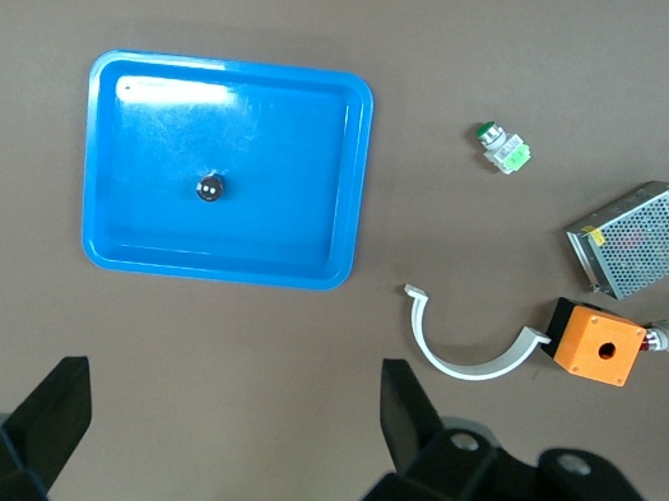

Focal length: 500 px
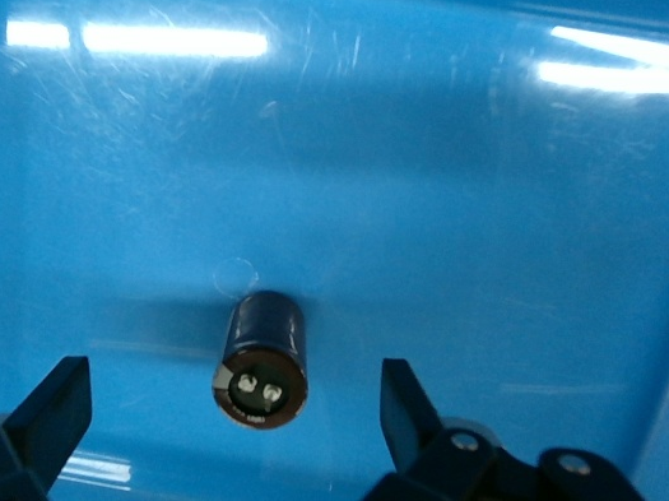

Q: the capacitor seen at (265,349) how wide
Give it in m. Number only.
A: 0.026
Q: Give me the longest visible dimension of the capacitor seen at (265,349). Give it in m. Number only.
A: 0.048
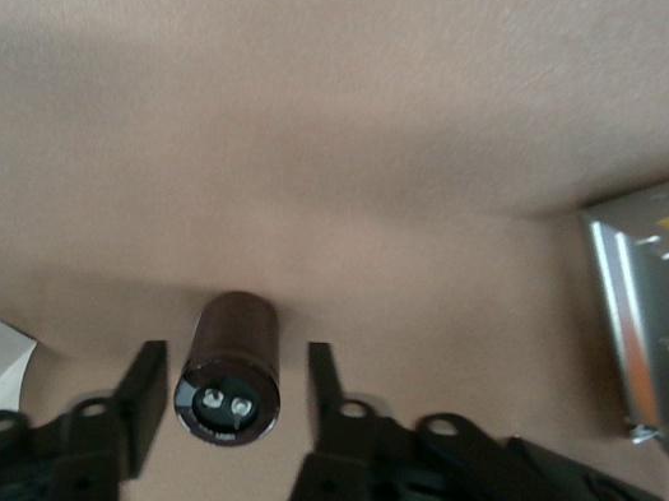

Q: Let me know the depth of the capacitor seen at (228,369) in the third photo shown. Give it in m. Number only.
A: 0.133
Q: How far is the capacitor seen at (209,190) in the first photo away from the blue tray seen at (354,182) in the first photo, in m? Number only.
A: 0.173
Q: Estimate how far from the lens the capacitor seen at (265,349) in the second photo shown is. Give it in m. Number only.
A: 0.154
